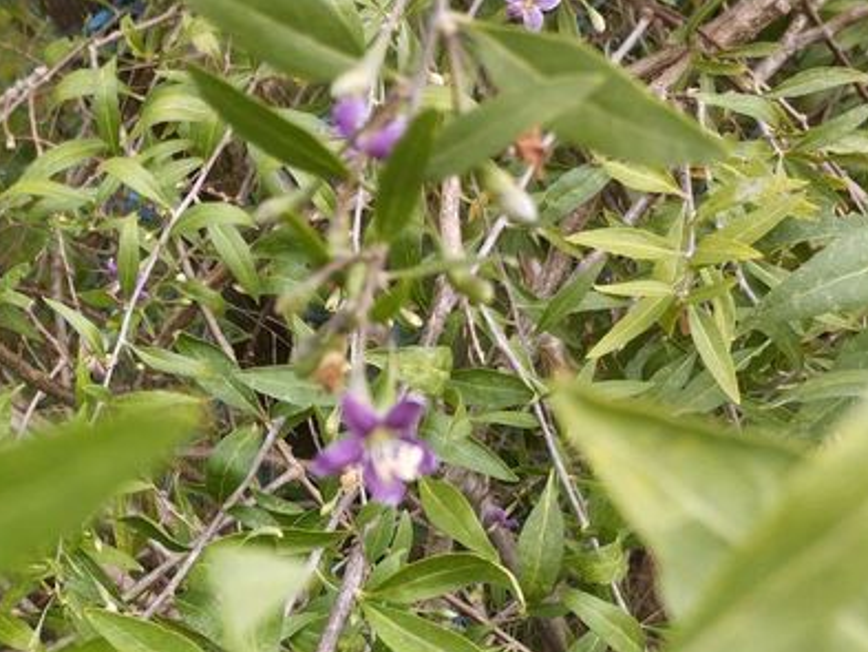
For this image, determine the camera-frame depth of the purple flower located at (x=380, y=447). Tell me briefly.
Around 293 millimeters.

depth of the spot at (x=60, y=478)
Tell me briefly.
Its depth is about 215 millimeters.

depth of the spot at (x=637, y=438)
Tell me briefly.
It's 226 millimeters away.

